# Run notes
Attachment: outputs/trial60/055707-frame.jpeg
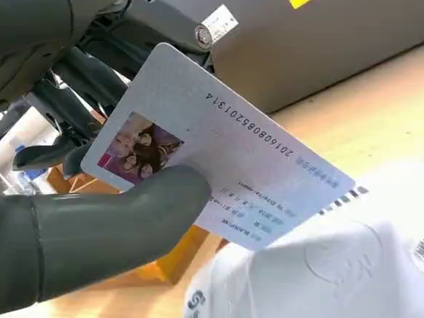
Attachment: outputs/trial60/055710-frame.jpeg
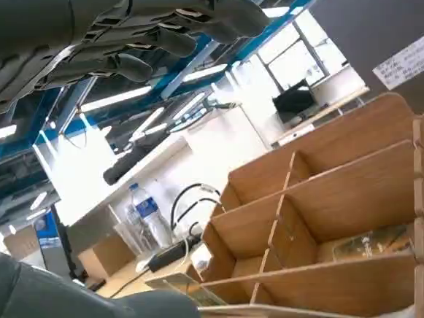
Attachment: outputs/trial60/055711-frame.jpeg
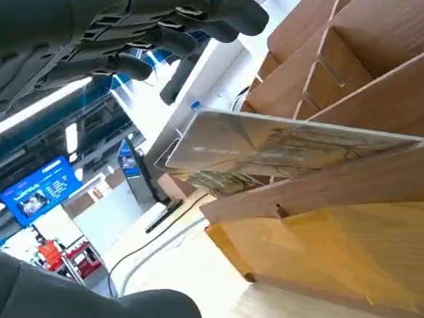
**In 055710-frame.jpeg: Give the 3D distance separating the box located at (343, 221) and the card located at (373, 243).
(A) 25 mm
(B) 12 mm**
A

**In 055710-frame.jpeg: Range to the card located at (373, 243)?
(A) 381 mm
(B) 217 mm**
B

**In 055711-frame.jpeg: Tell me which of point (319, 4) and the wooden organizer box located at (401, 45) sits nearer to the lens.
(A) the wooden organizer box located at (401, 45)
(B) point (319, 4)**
A

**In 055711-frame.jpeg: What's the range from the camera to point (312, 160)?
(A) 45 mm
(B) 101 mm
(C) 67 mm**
B

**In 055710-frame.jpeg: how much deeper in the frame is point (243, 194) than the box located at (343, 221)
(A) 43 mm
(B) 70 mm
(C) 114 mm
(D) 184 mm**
C

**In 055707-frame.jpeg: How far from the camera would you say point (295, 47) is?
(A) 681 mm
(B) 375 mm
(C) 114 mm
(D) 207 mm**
B

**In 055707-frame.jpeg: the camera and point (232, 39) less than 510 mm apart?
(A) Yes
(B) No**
A

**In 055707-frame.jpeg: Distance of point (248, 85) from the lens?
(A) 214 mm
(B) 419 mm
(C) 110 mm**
B

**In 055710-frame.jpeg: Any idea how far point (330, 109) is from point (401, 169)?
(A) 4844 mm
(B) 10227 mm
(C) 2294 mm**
C

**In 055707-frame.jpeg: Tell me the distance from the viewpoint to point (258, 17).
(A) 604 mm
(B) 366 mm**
B

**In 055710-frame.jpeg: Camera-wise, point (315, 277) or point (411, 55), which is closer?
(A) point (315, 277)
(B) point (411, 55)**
A

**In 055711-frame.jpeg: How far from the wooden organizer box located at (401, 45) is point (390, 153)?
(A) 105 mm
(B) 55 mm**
A

